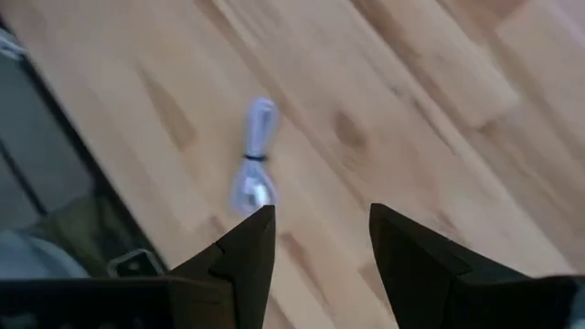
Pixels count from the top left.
pixel column 112, row 176-pixel column 289, row 257 closer to camera = pixel column 289, row 257
estimated depth of pixel column 475, row 197 = 223 mm
extra depth of pixel column 221, row 169 over pixel column 500, row 27 = 86 mm
depth reading for pixel column 105, row 112 = 332 mm
viewer distance to pixel column 268, row 70 = 263 mm
